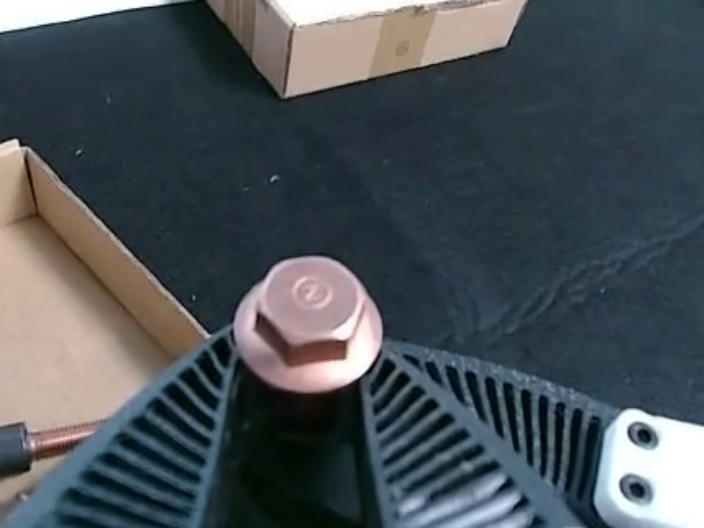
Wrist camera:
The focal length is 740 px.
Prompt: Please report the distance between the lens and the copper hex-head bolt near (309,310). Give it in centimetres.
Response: ~10.7 centimeters

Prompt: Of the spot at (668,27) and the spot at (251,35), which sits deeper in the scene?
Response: the spot at (668,27)

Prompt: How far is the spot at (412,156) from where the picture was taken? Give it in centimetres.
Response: ~40.0 centimeters

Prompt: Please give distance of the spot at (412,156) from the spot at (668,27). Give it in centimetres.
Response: ~27.2 centimeters

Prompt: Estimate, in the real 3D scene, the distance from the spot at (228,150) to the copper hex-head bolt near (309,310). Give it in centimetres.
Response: ~29.3 centimeters

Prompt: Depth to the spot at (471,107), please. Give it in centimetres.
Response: ~43.7 centimeters

